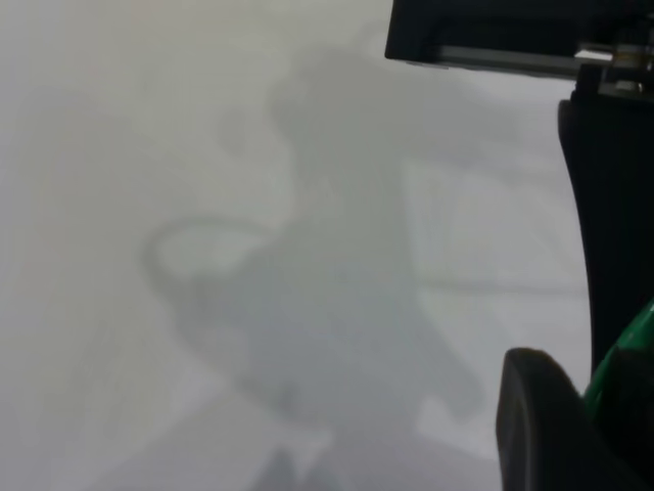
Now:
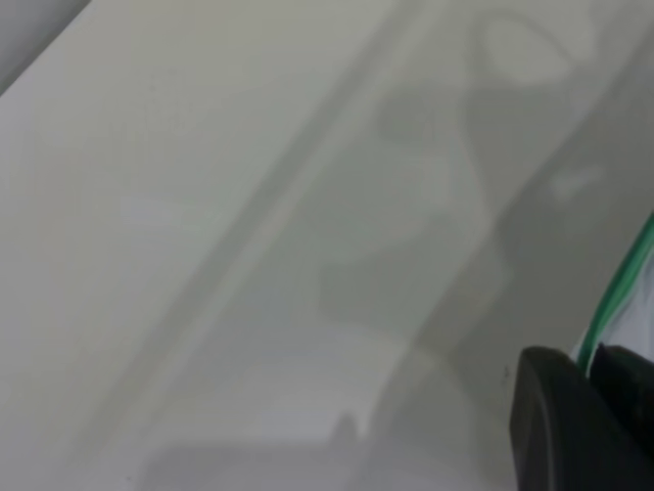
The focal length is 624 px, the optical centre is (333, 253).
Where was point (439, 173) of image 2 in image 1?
out of view
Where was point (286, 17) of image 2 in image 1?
out of view
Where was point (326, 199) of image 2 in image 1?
out of view
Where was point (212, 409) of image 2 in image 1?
out of view
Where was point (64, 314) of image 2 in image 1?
out of view
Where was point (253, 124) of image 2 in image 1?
out of view
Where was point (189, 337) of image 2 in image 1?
out of view
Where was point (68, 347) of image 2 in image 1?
out of view
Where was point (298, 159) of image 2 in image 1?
out of view
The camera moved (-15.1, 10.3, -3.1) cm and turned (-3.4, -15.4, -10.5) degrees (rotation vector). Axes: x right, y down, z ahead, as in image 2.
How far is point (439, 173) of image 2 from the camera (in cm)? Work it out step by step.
Match in image 1: out of view, so can't triangulate
Depth by eye ≈ 28.3 cm
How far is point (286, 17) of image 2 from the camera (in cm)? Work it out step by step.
Match in image 1: out of view, so can't triangulate
Depth by eye ≈ 29.7 cm
